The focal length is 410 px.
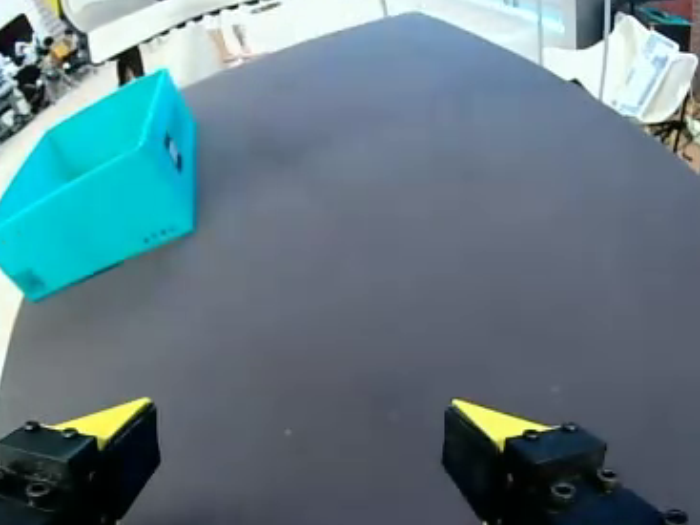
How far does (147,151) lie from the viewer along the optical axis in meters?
0.405

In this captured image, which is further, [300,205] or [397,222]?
[300,205]

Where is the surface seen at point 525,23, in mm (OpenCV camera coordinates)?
(1606, -2052, 2859)

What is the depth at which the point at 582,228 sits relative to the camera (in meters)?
0.370

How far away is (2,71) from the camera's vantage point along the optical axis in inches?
166.40

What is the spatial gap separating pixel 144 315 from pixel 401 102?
0.489 metres

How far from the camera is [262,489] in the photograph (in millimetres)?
266

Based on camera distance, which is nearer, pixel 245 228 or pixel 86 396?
pixel 86 396

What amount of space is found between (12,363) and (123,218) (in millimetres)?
268

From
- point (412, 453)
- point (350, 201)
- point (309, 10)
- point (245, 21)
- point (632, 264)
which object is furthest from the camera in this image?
point (309, 10)

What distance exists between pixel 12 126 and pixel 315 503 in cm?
748.9

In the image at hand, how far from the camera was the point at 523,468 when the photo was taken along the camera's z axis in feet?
0.226

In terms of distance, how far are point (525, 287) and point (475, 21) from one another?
3.624 metres

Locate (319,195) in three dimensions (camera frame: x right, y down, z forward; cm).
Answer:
(-3.7, -8.1, 48.8)

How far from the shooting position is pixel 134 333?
15.59 inches

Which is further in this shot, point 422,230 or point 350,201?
point 350,201

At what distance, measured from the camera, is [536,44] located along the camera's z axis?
99.83 inches

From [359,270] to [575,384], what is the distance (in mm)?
227

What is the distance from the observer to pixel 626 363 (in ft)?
0.882

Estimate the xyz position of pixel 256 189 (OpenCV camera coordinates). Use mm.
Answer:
(-124, -97, 525)

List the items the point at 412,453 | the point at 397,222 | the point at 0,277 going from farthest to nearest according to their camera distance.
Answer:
the point at 0,277
the point at 397,222
the point at 412,453

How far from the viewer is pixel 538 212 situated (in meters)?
0.396

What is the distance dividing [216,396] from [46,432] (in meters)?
0.280
